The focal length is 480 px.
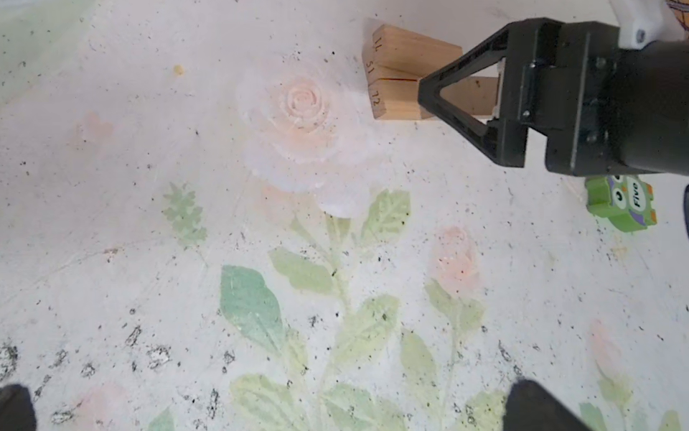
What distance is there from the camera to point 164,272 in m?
0.253

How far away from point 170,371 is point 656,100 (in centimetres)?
25.4

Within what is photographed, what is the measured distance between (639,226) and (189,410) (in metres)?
0.419

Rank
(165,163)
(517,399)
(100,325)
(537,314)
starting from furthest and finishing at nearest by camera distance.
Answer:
(537,314) → (165,163) → (100,325) → (517,399)

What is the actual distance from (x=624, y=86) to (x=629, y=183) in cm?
28.1

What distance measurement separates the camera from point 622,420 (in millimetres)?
434

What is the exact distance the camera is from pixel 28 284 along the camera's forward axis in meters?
0.216

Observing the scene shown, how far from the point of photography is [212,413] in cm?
25.6

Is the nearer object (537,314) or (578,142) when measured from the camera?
(578,142)

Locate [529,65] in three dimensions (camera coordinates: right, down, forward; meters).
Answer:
(0.085, -0.068, 0.235)

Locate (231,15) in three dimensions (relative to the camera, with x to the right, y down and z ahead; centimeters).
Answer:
(-7.7, -12.6, 30.4)

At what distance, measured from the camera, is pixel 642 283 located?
1.614ft

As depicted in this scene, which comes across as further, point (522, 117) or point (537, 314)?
point (537, 314)

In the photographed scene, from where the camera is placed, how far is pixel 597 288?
1.490 ft

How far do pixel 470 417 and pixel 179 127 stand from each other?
25.4 cm

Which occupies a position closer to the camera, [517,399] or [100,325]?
[517,399]

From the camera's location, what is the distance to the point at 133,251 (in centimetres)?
24.6

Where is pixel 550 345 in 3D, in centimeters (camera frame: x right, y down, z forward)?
(14.8, 8.6, 40.7)

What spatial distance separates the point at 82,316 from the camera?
0.228m

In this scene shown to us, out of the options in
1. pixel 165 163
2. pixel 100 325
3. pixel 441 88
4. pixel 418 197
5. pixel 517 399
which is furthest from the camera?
pixel 418 197

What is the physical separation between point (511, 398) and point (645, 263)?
460 millimetres

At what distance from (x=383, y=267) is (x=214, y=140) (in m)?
0.136

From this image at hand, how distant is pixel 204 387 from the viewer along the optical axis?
10.07 inches
